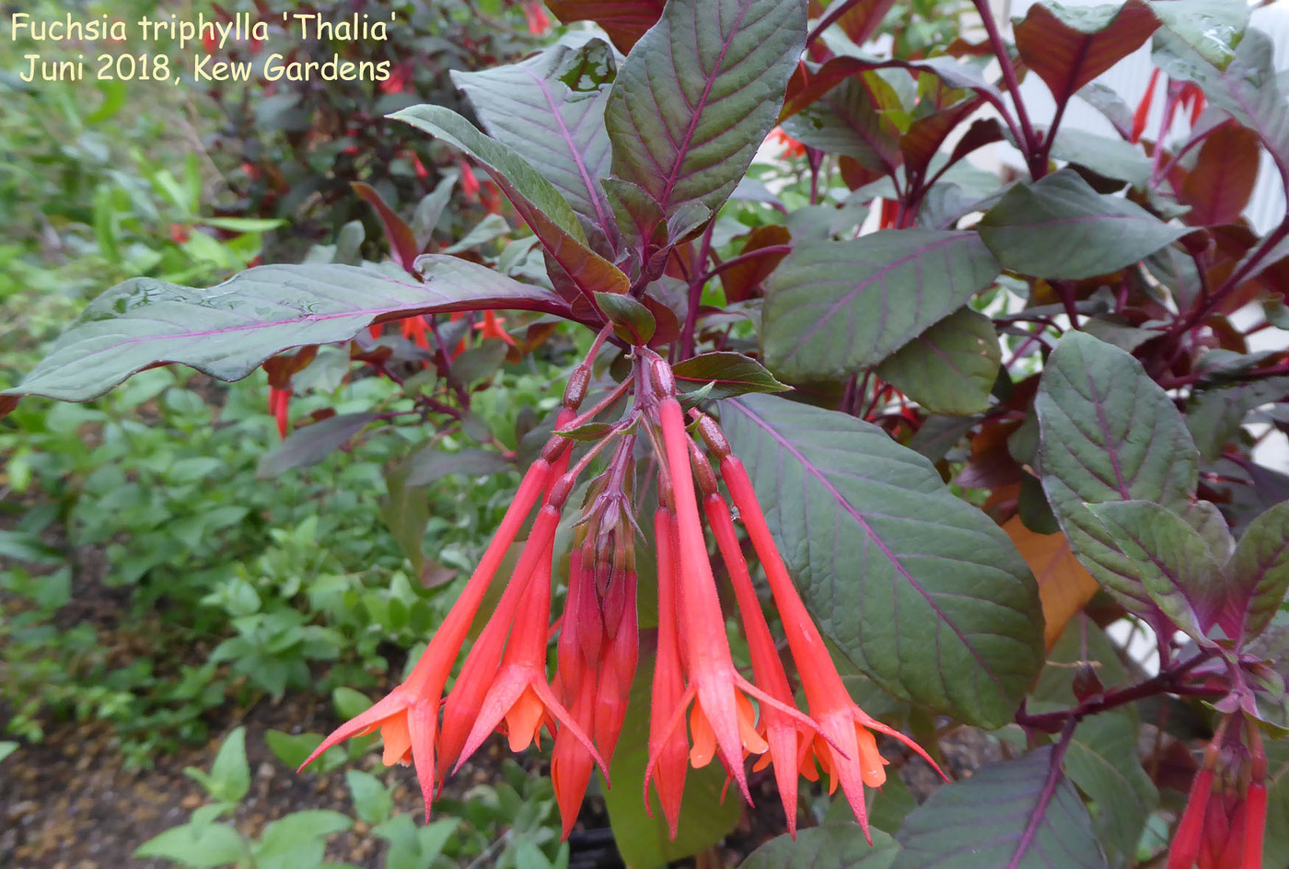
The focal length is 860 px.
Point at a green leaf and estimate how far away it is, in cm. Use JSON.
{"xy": [893, 559], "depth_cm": 15.7}
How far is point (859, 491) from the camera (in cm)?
16.4
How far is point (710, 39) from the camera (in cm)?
14.9
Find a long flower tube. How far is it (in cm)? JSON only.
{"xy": [708, 627], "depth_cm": 13.4}
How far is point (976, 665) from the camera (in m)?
0.154
